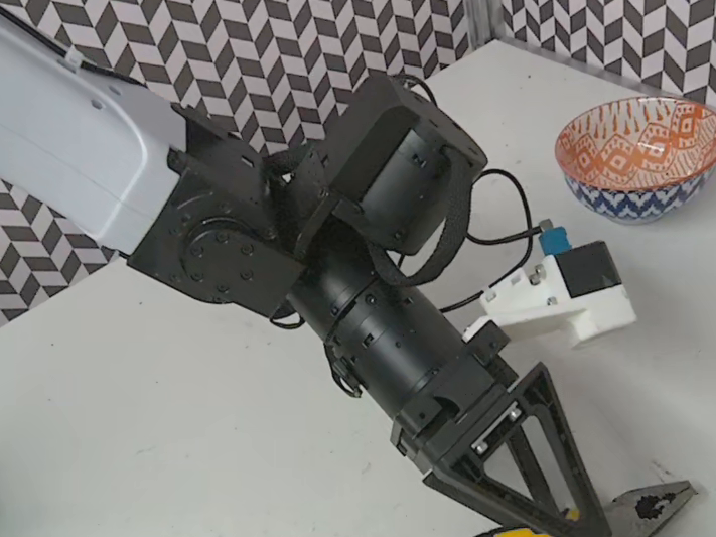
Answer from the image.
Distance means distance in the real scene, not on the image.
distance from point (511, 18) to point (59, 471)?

25.4 in

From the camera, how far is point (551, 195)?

23.6 in

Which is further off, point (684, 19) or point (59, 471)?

point (684, 19)

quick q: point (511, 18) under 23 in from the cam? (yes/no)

no

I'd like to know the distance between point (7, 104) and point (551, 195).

17.7 in

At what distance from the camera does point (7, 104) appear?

10.9 in

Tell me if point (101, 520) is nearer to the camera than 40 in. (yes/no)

yes

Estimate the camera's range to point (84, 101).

11.2 in

